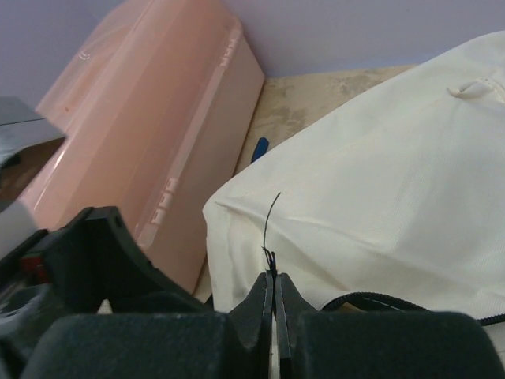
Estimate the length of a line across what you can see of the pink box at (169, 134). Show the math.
Real span ≈ 26.2 cm
Edge pixels: (47, 93), (237, 157)
Span in the image = √((237 - 47)² + (157 - 93)²) = 200 px
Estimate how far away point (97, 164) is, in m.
0.33
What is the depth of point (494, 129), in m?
0.23
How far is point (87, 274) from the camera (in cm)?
17.3
